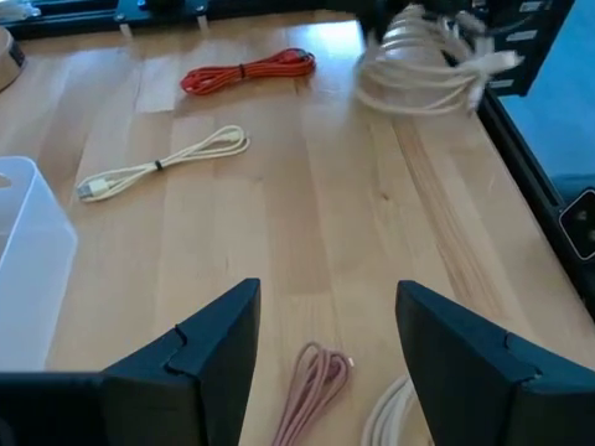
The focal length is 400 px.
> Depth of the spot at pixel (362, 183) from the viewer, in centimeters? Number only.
38.3
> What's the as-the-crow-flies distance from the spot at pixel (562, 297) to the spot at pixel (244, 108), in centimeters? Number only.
35.3
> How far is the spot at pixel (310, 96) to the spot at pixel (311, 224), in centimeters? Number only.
18.2
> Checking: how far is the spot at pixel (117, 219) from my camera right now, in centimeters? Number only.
36.5
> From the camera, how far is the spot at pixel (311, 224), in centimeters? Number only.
35.7
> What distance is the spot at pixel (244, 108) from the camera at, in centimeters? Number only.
45.2
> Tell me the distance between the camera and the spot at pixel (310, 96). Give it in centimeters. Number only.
46.3
